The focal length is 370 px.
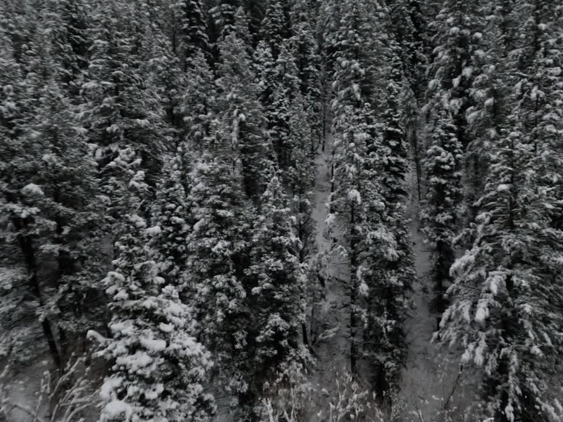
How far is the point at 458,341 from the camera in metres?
17.5

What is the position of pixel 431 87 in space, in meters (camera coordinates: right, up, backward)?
(9.29, 7.69, -23.00)

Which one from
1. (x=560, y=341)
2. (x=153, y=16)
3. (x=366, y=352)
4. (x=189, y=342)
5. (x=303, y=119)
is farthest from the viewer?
(x=153, y=16)

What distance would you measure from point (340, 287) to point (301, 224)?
5243mm

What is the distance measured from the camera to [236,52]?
1092 inches

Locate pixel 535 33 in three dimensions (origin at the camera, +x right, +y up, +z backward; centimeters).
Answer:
(1603, 1125, -2345)

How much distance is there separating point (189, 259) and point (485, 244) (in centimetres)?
1243

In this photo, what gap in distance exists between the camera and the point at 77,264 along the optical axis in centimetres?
1922

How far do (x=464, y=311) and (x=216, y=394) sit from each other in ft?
41.3

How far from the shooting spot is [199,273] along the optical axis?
16997 millimetres

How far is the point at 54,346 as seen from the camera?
1712 centimetres

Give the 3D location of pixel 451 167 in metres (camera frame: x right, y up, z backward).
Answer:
(9.53, 2.48, -20.78)

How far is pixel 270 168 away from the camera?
77.5ft

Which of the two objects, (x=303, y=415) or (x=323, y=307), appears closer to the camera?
(x=303, y=415)

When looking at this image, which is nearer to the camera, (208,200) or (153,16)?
(208,200)

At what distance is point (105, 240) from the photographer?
24.5 meters

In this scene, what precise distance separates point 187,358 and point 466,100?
2027 centimetres

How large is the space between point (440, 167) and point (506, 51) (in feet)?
38.7

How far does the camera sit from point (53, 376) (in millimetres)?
17036

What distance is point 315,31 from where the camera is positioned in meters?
45.1

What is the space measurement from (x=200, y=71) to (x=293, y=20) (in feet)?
62.3

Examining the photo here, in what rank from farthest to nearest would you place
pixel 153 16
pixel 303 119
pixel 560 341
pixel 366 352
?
pixel 153 16 → pixel 303 119 → pixel 366 352 → pixel 560 341

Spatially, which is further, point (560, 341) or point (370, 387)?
point (370, 387)
